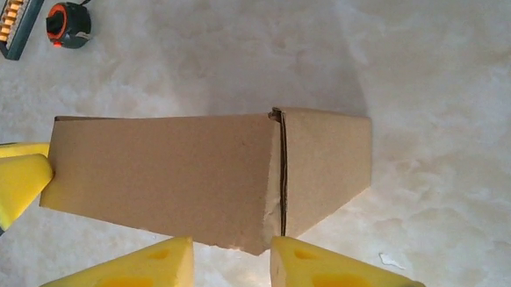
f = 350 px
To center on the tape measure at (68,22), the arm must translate left.
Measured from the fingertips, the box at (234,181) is 37 millimetres away.
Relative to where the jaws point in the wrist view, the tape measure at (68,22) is 2 millimetres up.
